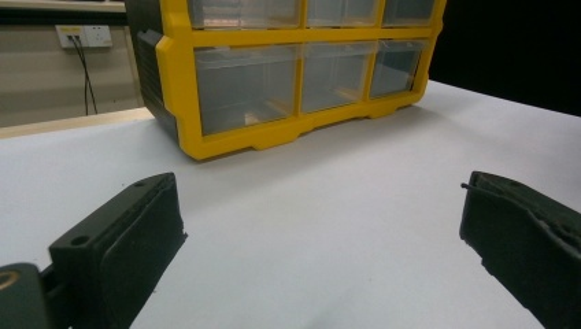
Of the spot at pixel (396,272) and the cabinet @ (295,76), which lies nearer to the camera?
the spot at pixel (396,272)
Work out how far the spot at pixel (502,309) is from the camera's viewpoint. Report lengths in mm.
176 millimetres
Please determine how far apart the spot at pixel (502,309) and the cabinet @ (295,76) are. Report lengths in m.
0.268 metres
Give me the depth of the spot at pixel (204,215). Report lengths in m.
0.231 metres
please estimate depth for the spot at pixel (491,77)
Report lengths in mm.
837 millimetres
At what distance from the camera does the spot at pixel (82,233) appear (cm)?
6.0 centimetres
